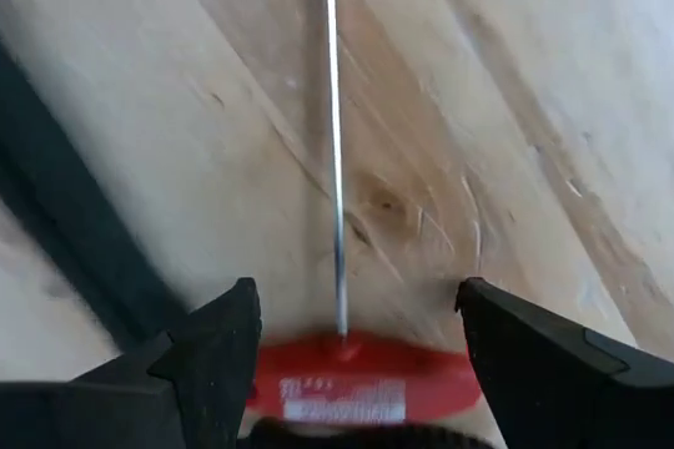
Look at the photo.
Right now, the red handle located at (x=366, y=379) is three centimetres from the gripper tips.
